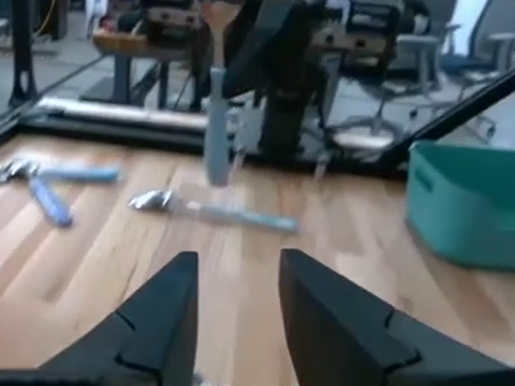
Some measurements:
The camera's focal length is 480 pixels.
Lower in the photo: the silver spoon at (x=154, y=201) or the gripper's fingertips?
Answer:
the gripper's fingertips
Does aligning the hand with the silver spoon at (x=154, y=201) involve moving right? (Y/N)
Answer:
N
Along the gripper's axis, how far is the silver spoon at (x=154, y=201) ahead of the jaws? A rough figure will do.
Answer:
39 cm
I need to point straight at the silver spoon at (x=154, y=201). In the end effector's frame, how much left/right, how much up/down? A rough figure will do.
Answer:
6 cm to the left / 13 cm down
